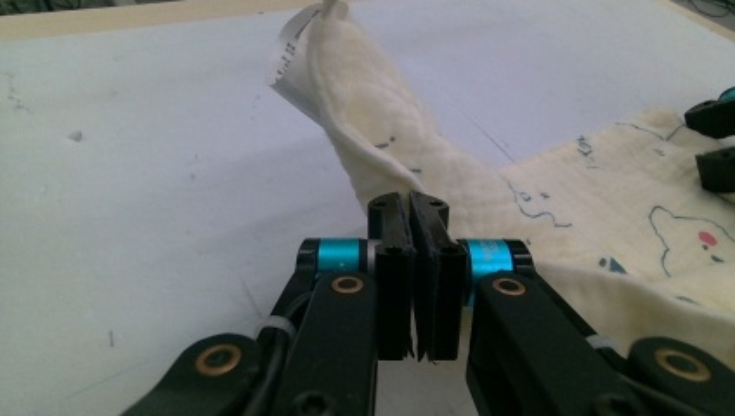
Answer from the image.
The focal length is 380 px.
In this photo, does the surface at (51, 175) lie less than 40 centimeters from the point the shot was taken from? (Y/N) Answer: Y
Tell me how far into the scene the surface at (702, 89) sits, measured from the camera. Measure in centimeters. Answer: about 27.9 centimeters
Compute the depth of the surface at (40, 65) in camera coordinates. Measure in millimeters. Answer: about 198 millimeters
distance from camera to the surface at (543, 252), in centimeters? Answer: about 16.2 centimeters
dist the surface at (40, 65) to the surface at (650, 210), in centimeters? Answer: about 32.6 centimeters
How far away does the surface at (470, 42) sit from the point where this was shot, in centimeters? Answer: about 27.6 centimeters
